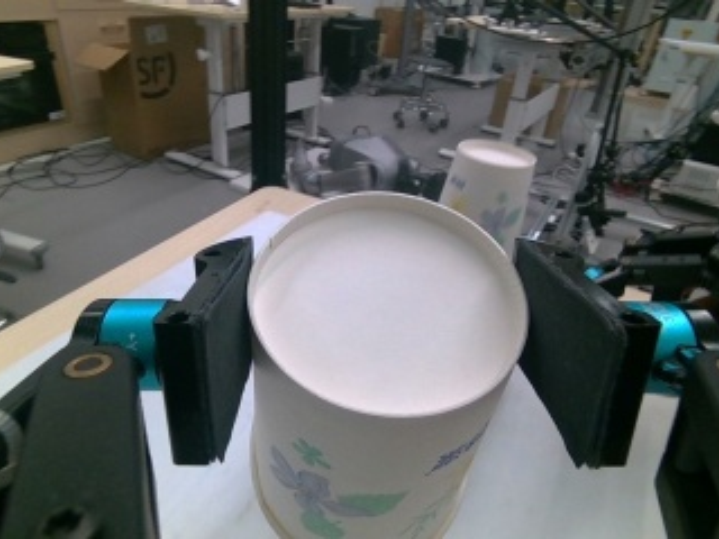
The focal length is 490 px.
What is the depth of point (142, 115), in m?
2.342
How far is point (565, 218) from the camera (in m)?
1.841
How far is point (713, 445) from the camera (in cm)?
6.0
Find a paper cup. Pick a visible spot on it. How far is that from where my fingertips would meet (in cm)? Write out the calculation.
Where the fingertips would meet: pixel (381, 301), depth ≈ 11.4 cm
Paper cup: pixel (486, 187), depth ≈ 31.8 cm
Forward = object depth − fingertip depth = 31.8 − 11.4 = 20.4 cm
Right of the fingertips ≈ 8.6 cm
Down from the fingertips ≈ -6.1 cm
Total distance = √(forward² + right² + down²) = √(20.4² + 8.6² + (-6.1)²) = 23.0 cm
